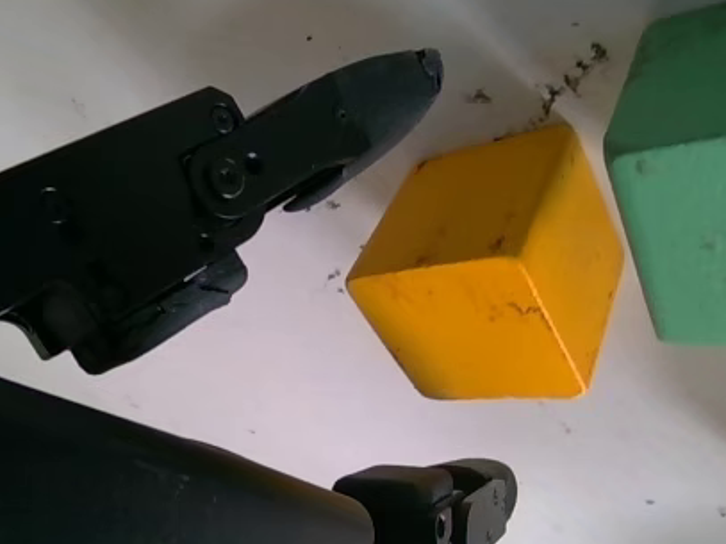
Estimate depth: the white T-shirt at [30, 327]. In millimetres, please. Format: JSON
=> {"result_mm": null}
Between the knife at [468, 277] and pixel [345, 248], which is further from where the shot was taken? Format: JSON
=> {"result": null}
